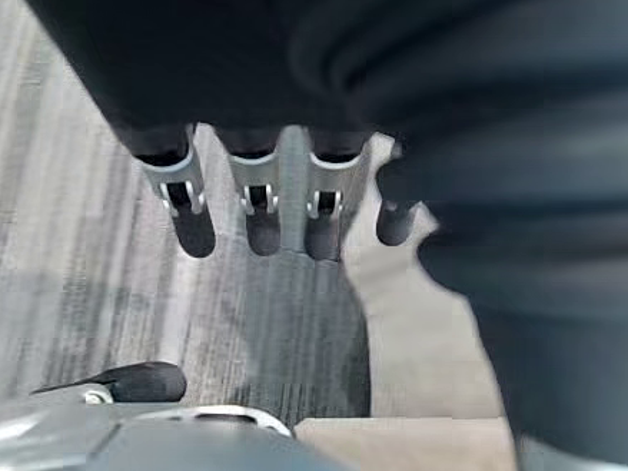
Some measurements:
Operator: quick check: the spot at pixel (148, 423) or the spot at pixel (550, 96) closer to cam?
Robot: the spot at pixel (550, 96)
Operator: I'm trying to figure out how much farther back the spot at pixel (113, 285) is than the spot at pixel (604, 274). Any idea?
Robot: approx. 45.1 cm
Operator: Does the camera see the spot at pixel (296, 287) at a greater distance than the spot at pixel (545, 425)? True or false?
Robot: true
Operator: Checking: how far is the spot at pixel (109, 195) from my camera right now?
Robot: approx. 53.3 cm
